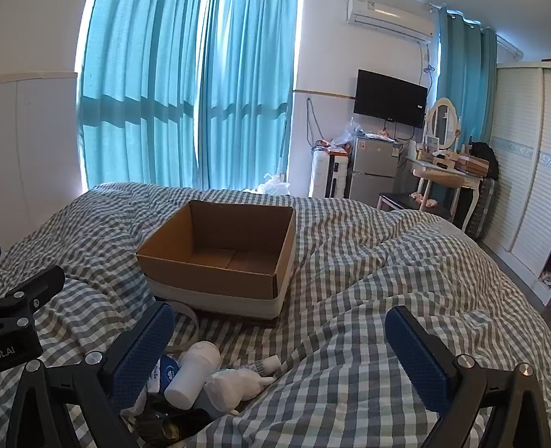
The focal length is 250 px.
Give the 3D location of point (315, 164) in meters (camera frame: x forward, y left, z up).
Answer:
(2.013, -0.323, 0.481)

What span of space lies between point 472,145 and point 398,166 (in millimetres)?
1004

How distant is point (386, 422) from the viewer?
0.134 metres

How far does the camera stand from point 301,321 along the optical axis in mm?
346

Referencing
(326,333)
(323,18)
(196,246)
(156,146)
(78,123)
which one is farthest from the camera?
(323,18)

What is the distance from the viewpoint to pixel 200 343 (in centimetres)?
28.1

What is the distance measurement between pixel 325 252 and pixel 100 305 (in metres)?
0.427

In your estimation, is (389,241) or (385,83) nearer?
(389,241)

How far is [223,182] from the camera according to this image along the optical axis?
8.534 ft

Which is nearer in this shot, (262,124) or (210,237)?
(210,237)

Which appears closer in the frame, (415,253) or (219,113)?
(415,253)

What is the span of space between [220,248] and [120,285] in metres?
0.226

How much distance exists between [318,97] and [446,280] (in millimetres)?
2201

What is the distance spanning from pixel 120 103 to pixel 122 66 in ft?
0.736

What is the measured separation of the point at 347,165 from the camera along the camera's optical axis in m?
1.972

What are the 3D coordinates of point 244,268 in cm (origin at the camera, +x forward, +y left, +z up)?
(47.6, 6.0, -8.4)

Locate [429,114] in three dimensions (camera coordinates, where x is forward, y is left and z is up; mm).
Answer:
(1992, -1497, 1083)

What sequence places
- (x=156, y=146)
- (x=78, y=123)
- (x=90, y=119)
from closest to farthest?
(x=78, y=123) < (x=90, y=119) < (x=156, y=146)

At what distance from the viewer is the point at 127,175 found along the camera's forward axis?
1.305 m

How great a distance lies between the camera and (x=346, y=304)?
35.0cm

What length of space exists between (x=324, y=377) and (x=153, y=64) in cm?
184.8

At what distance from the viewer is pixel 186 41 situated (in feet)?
5.441

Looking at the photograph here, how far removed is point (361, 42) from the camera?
1851 millimetres
